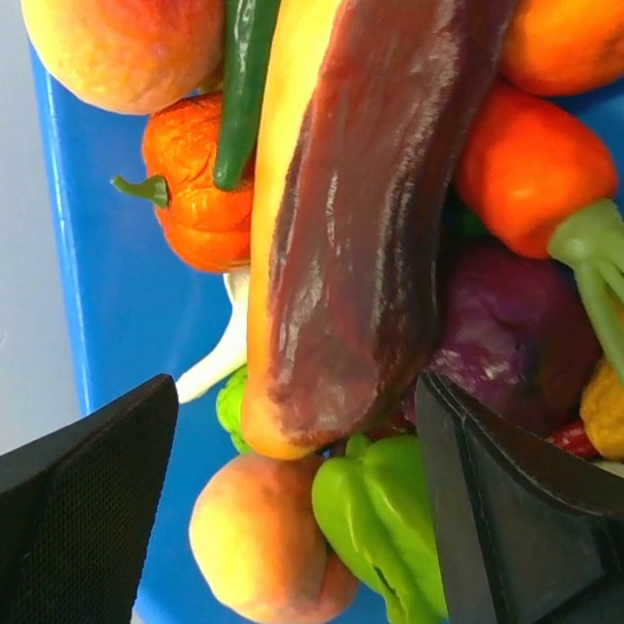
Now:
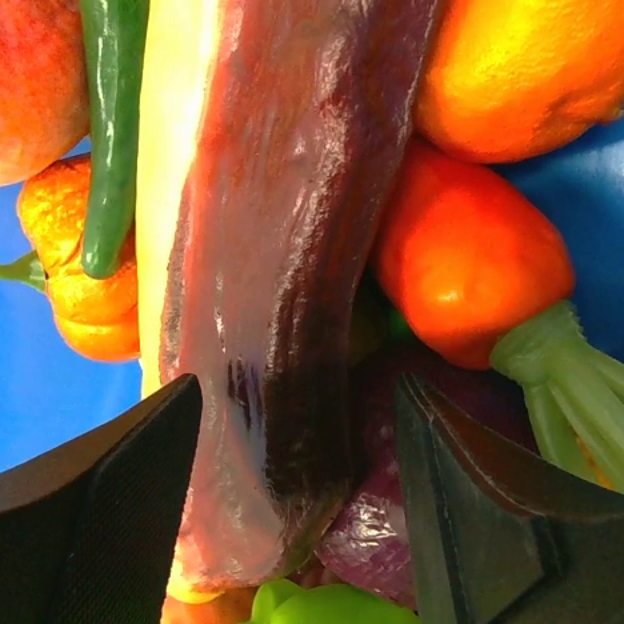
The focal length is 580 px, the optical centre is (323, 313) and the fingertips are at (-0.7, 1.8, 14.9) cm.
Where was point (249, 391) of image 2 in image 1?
[355, 268]
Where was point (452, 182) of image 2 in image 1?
[524, 107]
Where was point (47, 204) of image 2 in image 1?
[178, 131]
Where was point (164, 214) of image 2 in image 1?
[286, 133]
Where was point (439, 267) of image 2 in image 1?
[514, 168]
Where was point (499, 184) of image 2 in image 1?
[561, 111]
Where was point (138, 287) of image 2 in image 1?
[253, 199]
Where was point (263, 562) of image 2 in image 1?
[356, 409]
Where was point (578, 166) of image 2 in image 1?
[620, 102]
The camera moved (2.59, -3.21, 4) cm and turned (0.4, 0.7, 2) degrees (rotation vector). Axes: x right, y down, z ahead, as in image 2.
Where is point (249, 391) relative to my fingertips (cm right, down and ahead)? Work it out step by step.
Match in image 1: (355, 268)
Lens distortion: small
With the camera's turn undone = (355, 268) rotated by (-0.4, -0.7, -2) degrees = (346, 271)
Disparity in y = 271 - 391 = -120 px
Pixels from centre = 271 - 313 = -42 px
Depth = (focal length * move down - pixels from centre * move ahead) / disparity = (580 * (-3.21) - (-42) * 4) / (-120) = (-1861.8 - (-168)) / (-120) = -1693.8 / (-120) = 14.1 cm
Right of the camera = (x - centre x) * depth / focal length = (249 - 323) * 14.1 / 580 = -1.8 cm
Down from the camera = (y - centre y) * depth / focal length = (391 - 313) * 14.1 / 580 = 1.9 cm
From the fingertips = (right, down, depth) - fingertips = (-1.8, 1.9, 14.1) - (-0.7, 1.8, 14.9) = (-1.1, 0.1, -0.8) cm
Between the fingers? yes
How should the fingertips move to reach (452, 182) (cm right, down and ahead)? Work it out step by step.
Match in image 1: (524, 107)
Lens distortion: small
With the camera's turn undone = (524, 107) rotated by (-0.4, -0.7, -2) degrees = (508, 106)
Disparity in y = 106 - 182 = -76 px
Pixels from centre = 106 - 313 = -207 px
Depth = (focal length * move down - pixels from centre * move ahead) / disparity = (580 * (-3.21) - (-207) * 4) / (-76) = (-1861.8 - (-828)) / (-76) = -1033.8 / (-76) = 13.6 cm
Right of the camera = (x - centre x) * depth / focal length = (452 - 323) * 13.6 / 580 = 3.0 cm
Down from the camera = (y - centre y) * depth / focal length = (182 - 313) * 13.6 / 580 = -3.1 cm
From the fingertips = (right, down, depth) - fingertips = (3.0, -3.1, 13.6) - (-0.7, 1.8, 14.9) = (3.7, -4.9, -1.3) cm
Between the fingers? no
